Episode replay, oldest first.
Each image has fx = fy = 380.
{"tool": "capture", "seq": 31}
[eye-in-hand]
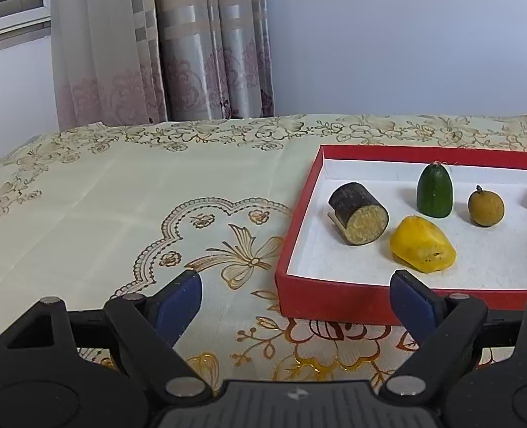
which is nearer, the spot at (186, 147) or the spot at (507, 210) The spot at (507, 210).
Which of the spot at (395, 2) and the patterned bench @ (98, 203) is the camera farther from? The spot at (395, 2).
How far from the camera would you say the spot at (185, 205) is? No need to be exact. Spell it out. Thirty-four centimetres.
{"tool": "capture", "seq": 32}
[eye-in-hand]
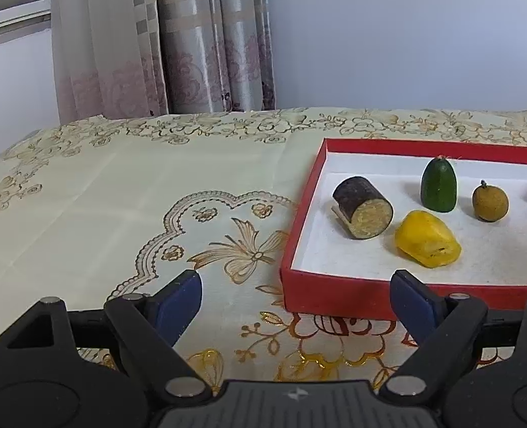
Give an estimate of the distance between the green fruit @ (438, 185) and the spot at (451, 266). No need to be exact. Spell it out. Seven centimetres.
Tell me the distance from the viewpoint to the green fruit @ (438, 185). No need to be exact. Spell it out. Twenty-seven centimetres.
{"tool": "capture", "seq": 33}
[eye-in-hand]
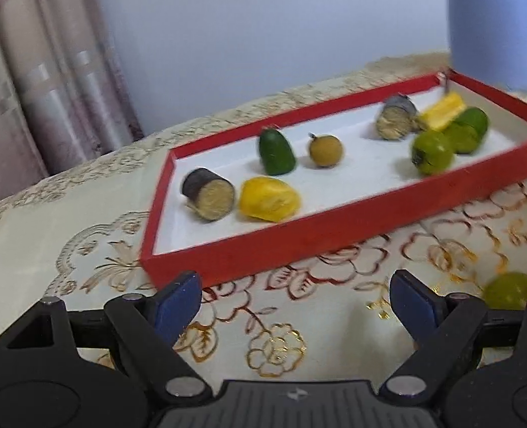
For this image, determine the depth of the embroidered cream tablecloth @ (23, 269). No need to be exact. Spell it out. Thirty-two centimetres.
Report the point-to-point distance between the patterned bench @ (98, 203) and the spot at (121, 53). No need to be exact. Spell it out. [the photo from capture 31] Forty-nine centimetres.
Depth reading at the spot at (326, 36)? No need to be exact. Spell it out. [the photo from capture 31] One hundred six centimetres.
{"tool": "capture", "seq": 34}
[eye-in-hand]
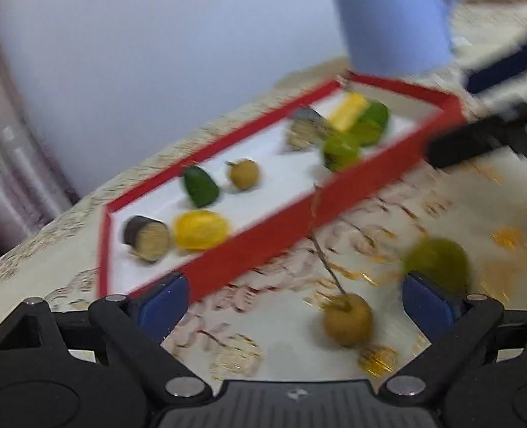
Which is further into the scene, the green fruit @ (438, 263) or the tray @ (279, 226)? The tray.
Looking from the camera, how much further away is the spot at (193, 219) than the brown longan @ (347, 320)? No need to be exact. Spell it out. Eleven centimetres.
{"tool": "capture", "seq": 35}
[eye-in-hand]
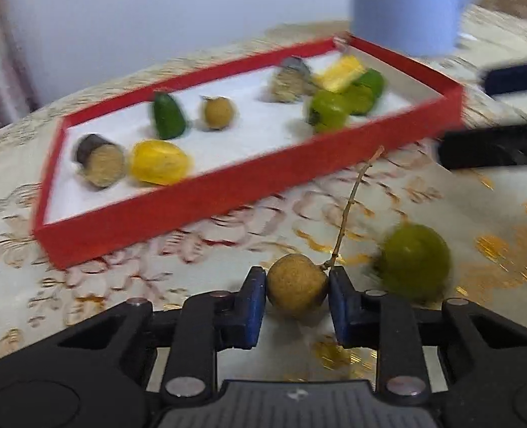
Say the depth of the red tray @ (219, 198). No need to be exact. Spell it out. Twenty-two centimetres.
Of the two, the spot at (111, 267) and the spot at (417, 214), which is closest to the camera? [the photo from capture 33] The spot at (417, 214).
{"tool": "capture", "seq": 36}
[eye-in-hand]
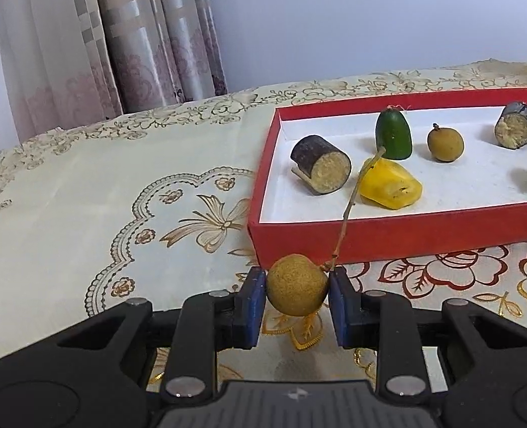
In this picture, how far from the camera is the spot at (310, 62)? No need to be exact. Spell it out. One hundred ten centimetres.
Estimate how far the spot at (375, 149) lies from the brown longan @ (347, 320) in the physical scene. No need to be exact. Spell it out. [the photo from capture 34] Nineteen centimetres.
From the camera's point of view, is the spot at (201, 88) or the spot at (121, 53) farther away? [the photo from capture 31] The spot at (201, 88).
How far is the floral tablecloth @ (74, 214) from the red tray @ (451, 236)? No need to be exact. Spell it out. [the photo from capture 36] Thirty-one centimetres.
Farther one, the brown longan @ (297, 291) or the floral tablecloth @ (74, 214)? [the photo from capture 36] The floral tablecloth.
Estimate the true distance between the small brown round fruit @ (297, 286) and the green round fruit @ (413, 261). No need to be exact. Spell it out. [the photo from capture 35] Five centimetres.
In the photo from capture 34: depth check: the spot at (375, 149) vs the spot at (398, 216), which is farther The spot at (375, 149).
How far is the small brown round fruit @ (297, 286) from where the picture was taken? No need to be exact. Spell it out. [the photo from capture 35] Thirteen centimetres.
